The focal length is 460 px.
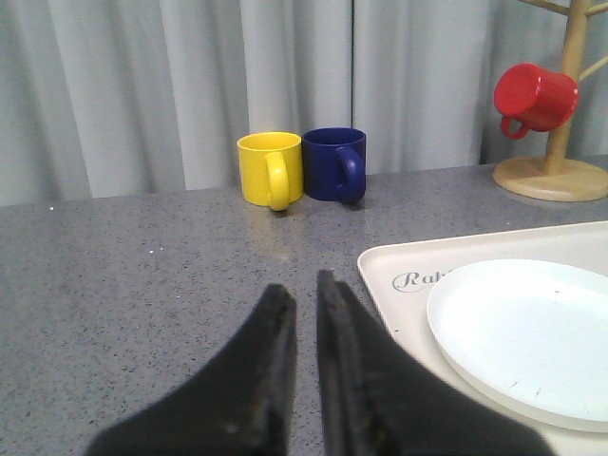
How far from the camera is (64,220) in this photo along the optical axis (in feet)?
2.046

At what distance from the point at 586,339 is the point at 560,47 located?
484 mm

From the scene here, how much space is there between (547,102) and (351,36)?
0.865ft

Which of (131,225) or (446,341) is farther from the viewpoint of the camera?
(131,225)

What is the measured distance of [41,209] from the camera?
661mm

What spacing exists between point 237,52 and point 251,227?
0.250 m

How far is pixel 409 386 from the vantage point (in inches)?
2.82

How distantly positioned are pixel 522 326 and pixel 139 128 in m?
0.547

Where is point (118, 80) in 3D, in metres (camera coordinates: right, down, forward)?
(-0.252, -0.171, 0.633)

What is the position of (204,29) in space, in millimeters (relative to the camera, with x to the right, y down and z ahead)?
(-133, -235, 622)

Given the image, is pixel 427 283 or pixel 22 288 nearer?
pixel 427 283

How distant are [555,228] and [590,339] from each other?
0.577ft

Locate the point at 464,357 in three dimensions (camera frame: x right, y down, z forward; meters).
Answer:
(0.120, 0.114, 0.353)

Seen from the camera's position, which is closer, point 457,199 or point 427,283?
point 427,283

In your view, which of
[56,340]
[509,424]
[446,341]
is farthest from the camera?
[56,340]

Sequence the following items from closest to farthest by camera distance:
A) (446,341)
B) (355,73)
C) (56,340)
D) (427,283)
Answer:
(446,341)
(56,340)
(427,283)
(355,73)

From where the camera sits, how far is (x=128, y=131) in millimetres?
662

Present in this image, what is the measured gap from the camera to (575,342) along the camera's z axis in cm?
36.4

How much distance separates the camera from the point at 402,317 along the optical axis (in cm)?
40.4

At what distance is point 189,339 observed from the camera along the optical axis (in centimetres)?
39.1

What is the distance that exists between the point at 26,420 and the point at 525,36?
737 millimetres

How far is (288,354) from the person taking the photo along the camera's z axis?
9.5 centimetres

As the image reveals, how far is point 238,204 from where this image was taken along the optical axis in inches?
25.26
